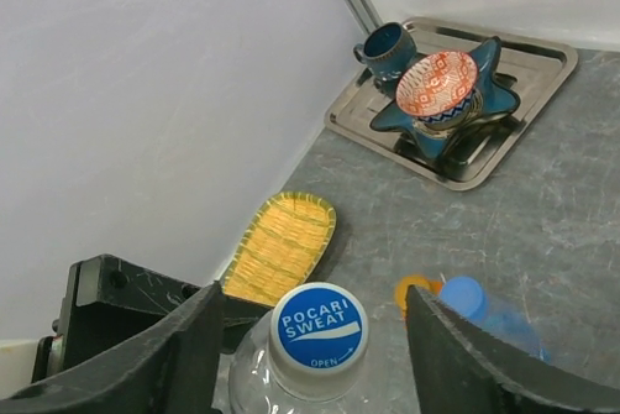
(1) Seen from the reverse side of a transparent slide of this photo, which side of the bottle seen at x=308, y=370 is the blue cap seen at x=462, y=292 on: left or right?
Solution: left
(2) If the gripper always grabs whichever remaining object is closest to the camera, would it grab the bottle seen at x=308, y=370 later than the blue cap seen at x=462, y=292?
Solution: no
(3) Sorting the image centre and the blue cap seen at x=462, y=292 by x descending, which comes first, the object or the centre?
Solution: the object
